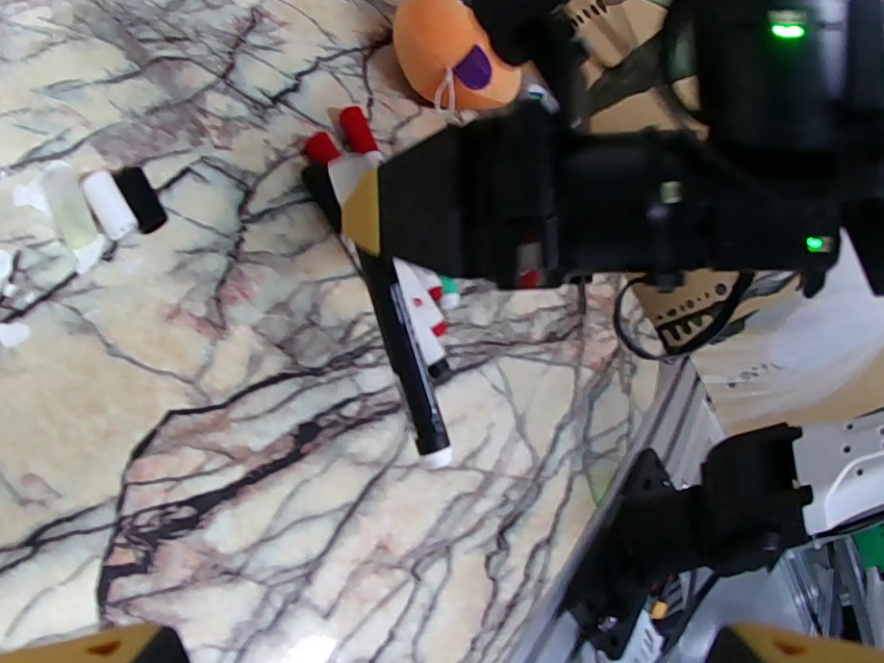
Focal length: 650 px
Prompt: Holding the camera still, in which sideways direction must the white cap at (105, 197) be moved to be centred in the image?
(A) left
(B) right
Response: B

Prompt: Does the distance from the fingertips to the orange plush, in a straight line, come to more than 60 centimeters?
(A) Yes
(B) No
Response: B

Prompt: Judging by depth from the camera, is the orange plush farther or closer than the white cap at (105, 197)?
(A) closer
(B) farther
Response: B

